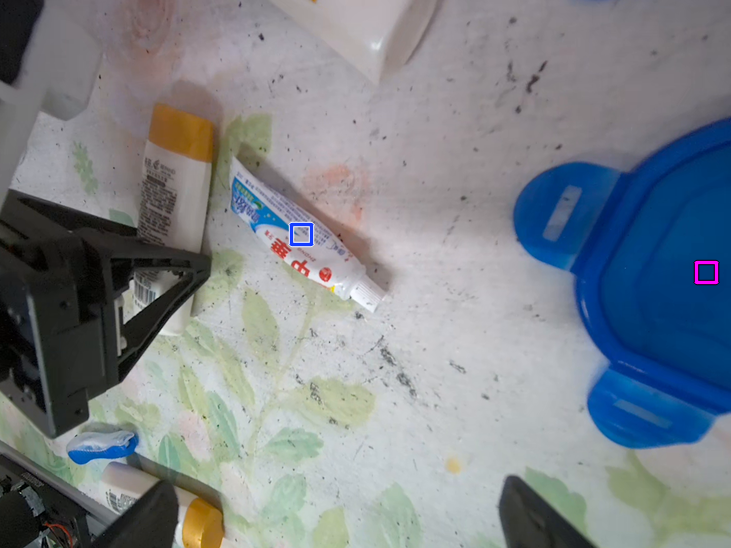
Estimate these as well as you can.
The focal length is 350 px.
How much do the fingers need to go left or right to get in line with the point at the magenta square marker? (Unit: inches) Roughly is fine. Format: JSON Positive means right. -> {"right_in": 5}
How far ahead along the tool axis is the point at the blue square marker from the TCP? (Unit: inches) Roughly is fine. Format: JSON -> {"answer_in": 4}
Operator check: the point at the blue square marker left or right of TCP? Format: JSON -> {"answer": "left"}
